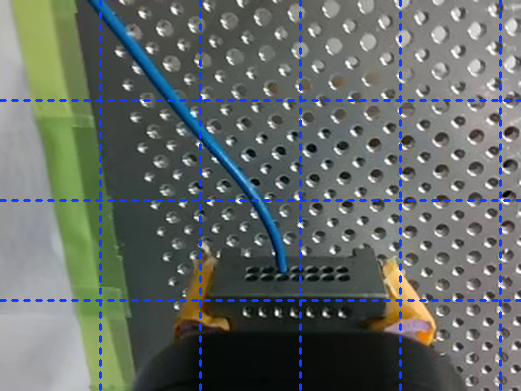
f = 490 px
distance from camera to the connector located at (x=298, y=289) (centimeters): 11.2
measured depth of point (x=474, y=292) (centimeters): 32.5
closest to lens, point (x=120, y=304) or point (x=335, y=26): point (x=335, y=26)
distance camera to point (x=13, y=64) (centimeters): 32.9
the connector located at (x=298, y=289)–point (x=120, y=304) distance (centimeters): 29.4
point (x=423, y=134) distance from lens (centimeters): 29.7
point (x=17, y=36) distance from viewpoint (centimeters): 32.1
